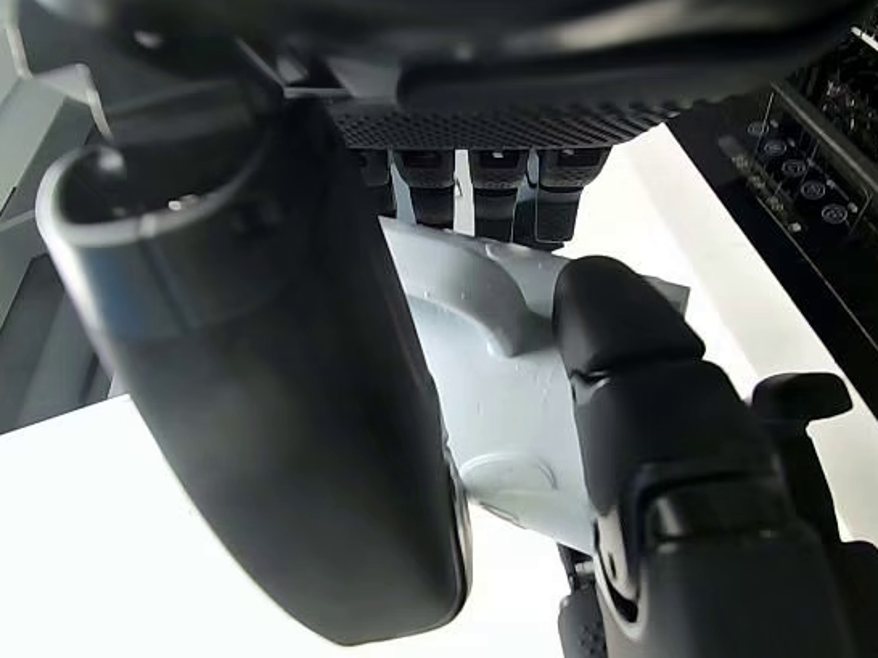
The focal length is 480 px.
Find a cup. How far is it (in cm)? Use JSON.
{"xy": [512, 370], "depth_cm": 10.1}
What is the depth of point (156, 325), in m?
0.049
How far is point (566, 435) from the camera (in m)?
0.101
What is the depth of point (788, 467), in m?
0.118
